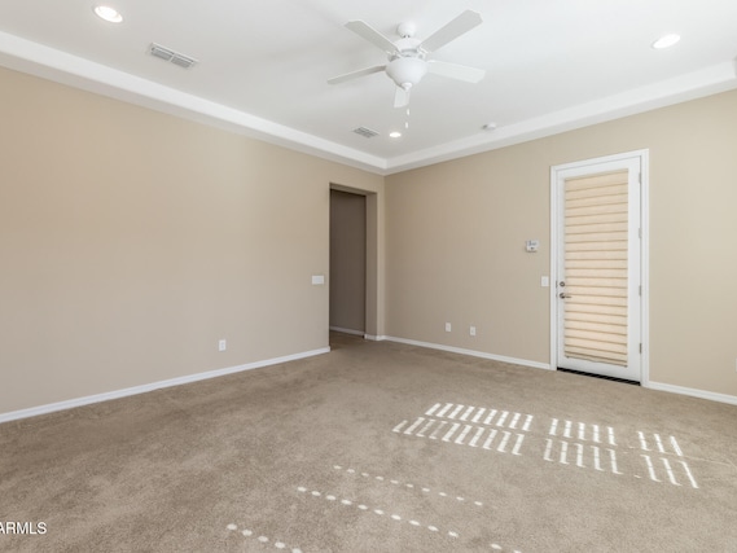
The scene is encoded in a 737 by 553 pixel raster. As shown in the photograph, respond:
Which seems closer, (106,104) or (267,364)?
(106,104)

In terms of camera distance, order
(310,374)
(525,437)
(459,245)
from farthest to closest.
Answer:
(459,245), (310,374), (525,437)

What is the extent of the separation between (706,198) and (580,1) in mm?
2346

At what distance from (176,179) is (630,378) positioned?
17.5 feet

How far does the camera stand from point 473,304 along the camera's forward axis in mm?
5271

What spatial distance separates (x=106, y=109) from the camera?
351 centimetres

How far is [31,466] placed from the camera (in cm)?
233

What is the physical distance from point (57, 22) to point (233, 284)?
269cm

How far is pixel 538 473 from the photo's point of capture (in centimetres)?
227

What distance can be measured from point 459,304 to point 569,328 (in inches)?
58.6

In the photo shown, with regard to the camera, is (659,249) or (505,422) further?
(659,249)

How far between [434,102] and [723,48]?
93.8 inches

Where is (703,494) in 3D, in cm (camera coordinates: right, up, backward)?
(187, -121, -206)

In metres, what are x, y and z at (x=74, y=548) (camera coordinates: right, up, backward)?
(-1.31, -1.21, -1.65)

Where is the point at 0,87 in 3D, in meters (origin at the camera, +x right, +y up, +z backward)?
(-2.96, 1.52, -2.99)

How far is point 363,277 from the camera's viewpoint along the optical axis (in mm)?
6813

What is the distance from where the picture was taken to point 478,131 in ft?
15.7

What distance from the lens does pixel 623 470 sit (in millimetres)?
2306

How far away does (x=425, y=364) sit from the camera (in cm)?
481

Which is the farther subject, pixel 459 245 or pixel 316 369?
pixel 459 245

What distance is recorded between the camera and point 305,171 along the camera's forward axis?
205 inches

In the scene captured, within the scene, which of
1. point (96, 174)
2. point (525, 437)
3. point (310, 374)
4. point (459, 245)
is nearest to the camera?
point (525, 437)

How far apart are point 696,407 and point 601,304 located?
123cm
